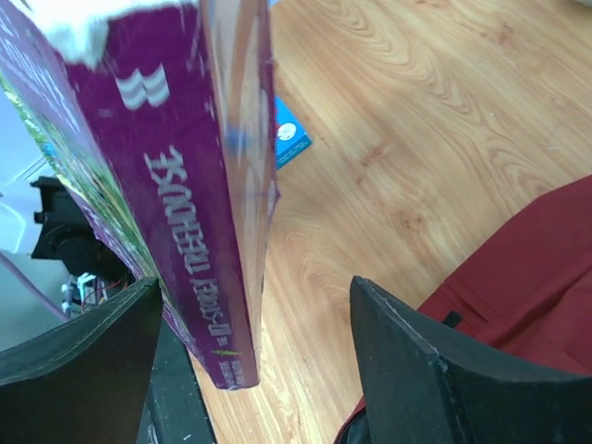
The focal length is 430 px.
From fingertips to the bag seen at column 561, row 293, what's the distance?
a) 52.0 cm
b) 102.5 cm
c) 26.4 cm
c
